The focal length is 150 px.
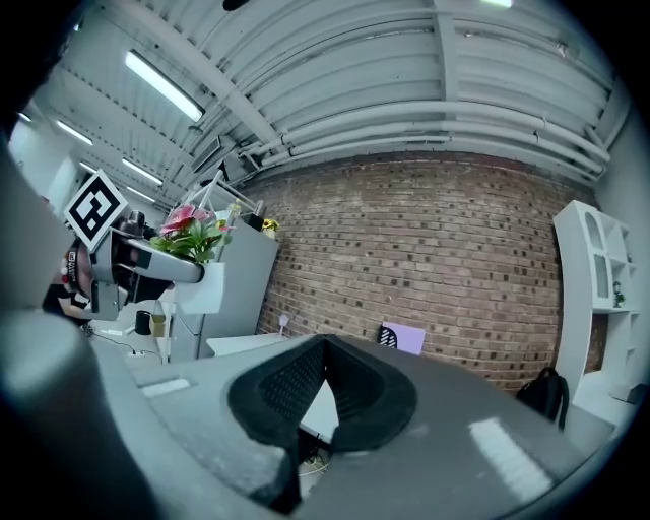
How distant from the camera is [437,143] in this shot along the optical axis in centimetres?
106.5

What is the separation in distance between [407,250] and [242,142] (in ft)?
8.558

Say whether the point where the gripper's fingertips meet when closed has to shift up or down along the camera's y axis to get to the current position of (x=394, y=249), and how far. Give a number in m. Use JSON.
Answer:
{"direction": "up", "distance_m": 0.111}

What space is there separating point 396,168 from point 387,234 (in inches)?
26.83

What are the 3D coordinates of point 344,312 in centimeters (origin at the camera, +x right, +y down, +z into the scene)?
(12.5, 37.6, 101.7)

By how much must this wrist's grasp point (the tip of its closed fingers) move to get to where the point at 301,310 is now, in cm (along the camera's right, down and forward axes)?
(-19.1, 35.8, 104.8)

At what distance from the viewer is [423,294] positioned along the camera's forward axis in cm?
85.0

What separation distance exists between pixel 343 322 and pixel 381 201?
966 mm

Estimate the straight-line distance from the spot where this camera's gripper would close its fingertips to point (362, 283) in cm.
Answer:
96.5

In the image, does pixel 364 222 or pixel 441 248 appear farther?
pixel 364 222

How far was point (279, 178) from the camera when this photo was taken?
187.5 centimetres

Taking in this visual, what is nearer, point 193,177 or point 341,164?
point 341,164

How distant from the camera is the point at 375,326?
0.908 meters

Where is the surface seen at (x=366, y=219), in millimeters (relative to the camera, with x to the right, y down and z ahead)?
(311, -297, 1167)

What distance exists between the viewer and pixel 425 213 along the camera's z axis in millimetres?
989

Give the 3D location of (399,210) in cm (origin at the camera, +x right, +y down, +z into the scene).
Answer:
(55.4, -35.6, 107.4)

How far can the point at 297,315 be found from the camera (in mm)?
1155

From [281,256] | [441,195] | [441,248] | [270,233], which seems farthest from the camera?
[281,256]

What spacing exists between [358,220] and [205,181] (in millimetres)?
1682

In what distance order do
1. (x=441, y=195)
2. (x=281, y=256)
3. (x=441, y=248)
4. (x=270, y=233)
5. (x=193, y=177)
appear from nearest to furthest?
1. (x=441, y=248)
2. (x=441, y=195)
3. (x=270, y=233)
4. (x=281, y=256)
5. (x=193, y=177)

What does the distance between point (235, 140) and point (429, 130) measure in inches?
97.50

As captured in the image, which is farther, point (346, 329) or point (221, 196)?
point (221, 196)

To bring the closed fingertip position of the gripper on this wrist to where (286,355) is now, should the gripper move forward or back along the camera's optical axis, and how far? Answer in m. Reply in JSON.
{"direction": "back", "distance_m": 0.030}

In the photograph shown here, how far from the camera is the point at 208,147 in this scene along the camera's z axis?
164.6cm

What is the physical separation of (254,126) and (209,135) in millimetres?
1039

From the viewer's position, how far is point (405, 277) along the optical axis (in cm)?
92.4

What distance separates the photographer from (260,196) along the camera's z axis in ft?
6.320
